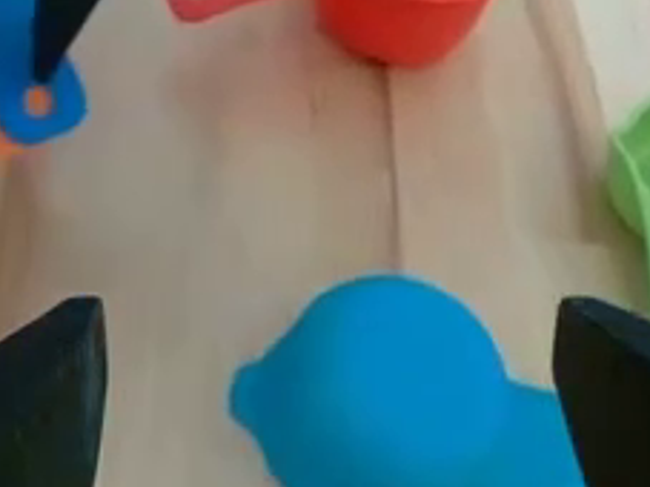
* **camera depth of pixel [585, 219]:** 36.4 centimeters.
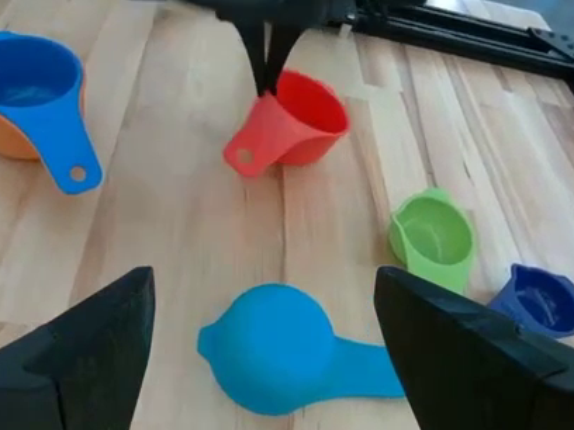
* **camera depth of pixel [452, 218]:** 37.0 centimeters.
